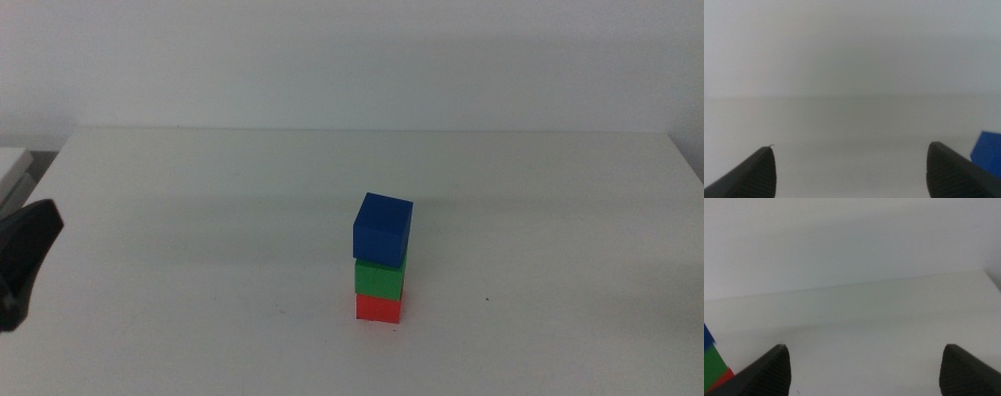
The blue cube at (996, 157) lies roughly 28.7 centimeters from the fingertips.
